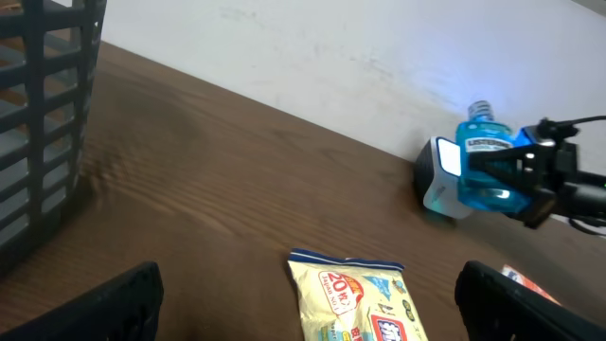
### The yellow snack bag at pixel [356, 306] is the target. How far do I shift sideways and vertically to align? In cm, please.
I'd say 4.3 centimetres to the right and 13.9 centimetres down.

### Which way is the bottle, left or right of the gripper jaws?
That's right.

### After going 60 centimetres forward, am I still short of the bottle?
nope

